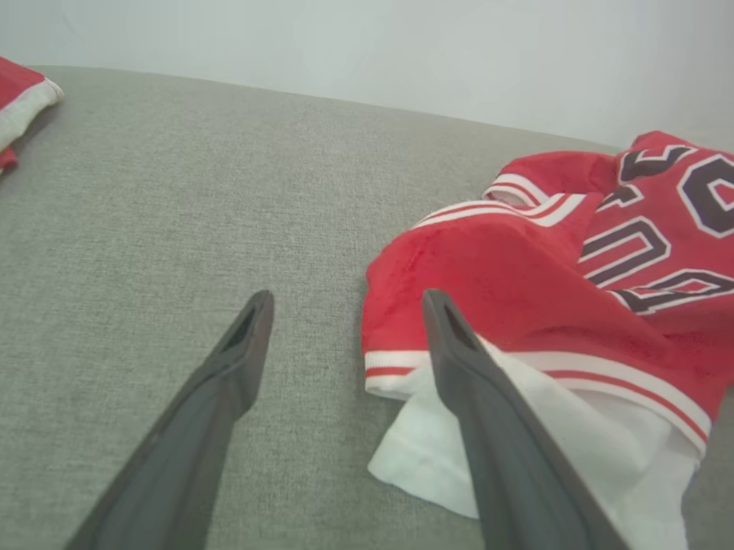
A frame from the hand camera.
the jersey seen at (563, 298) observed depth: 16.6 cm
the spot at pixel (130, 128) distance from lens: 27.4 cm
estimated 3D distance, the spot at pixel (246, 450) to the jersey seen at (563, 298): 14.7 cm
the spot at pixel (246, 450) camera distance: 13.8 cm
depth at the spot at pixel (11, 229): 17.8 cm
est. distance the spot at pixel (71, 412) to the spot at pixel (11, 229): 11.6 cm
